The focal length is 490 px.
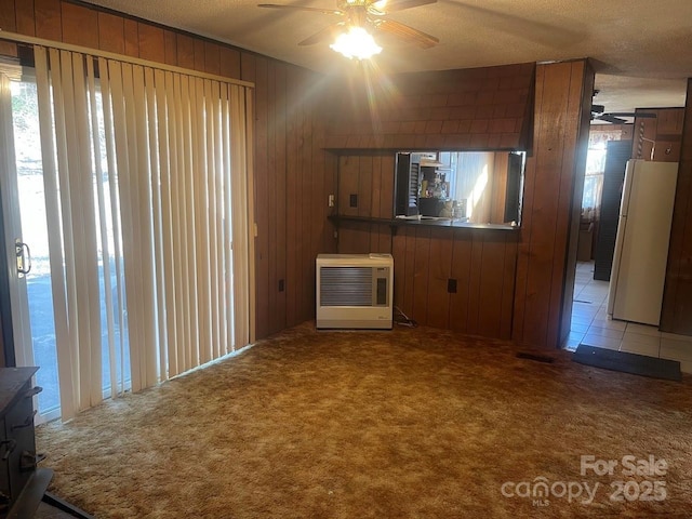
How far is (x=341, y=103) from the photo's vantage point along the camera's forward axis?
477 centimetres

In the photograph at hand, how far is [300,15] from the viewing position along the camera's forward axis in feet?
9.45

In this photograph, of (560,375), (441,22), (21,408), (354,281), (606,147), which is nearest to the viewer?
(21,408)

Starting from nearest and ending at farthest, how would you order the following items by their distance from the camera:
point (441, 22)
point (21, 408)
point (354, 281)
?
point (21, 408) < point (441, 22) < point (354, 281)

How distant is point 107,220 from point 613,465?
3.05m

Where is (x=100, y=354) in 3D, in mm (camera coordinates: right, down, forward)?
(-1464, 563, 2930)

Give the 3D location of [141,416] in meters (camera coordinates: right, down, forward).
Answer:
(-1.20, 0.92, 2.88)

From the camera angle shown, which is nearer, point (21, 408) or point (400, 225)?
point (21, 408)

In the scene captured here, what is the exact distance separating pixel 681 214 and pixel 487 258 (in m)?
1.92

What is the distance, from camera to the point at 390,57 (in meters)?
3.87

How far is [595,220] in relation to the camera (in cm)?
836

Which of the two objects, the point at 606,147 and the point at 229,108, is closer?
the point at 229,108

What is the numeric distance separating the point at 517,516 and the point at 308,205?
3187 mm

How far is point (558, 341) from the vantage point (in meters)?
4.13

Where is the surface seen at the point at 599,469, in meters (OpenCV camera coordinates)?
(1.26, 1.05, 2.45)

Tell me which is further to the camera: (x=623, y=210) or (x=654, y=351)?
(x=623, y=210)

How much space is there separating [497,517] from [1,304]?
102 inches

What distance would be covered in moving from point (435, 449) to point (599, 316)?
11.2 ft

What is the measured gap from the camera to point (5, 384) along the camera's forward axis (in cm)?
181

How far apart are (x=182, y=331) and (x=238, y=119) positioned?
1.61 metres

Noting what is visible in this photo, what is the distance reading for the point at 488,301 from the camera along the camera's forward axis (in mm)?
4410

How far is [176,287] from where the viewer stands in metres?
3.33

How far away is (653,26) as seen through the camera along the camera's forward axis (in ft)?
9.63
